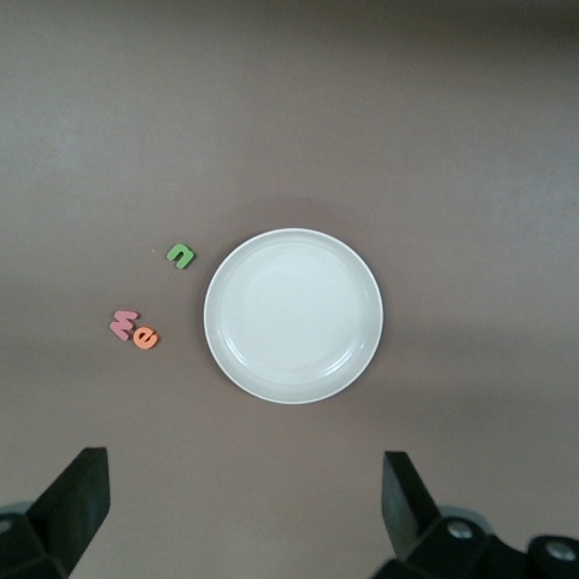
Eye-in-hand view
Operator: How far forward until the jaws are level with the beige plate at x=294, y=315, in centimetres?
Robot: 37.3 cm.
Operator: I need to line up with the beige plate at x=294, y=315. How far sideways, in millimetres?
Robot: Right 31 mm.
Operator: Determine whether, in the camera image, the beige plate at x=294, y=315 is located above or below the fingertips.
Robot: Above.
